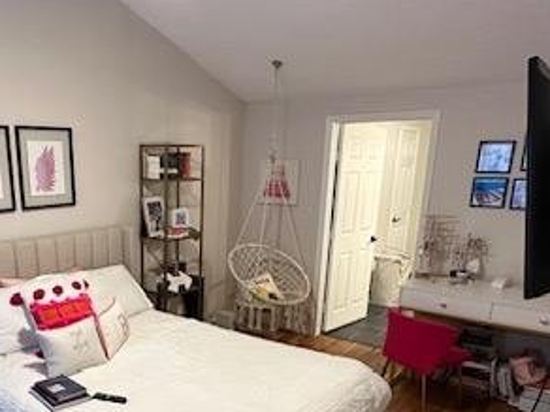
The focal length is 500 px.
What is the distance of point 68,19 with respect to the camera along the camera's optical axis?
3147 millimetres

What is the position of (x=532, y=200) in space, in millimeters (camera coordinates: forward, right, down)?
(1354, 584, 6)

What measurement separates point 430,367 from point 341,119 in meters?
2.14

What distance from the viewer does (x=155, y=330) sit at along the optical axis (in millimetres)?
2880

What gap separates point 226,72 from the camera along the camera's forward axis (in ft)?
14.1

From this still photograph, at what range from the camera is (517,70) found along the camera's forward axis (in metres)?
3.71

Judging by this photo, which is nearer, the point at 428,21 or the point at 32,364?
the point at 32,364

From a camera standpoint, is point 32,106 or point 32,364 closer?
point 32,364

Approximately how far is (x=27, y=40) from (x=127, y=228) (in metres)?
1.35

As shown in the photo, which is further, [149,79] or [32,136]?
[149,79]

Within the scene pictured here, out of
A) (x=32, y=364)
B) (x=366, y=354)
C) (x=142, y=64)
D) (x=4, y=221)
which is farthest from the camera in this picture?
(x=366, y=354)

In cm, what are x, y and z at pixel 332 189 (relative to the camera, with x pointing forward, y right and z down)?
(459, 44, -10)

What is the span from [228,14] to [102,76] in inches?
35.4

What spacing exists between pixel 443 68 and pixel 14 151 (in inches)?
110

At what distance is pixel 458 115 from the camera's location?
4054mm

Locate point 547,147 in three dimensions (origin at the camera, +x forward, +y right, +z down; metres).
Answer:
(1.41, 0.63, -0.12)

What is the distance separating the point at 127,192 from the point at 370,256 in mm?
2742

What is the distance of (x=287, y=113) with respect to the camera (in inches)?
186

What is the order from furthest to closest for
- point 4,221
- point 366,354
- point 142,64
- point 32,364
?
point 366,354 > point 142,64 > point 4,221 > point 32,364

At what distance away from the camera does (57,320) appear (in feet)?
7.54

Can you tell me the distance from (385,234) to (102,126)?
340cm

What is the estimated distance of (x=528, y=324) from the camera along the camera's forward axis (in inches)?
134

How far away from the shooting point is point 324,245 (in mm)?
4648
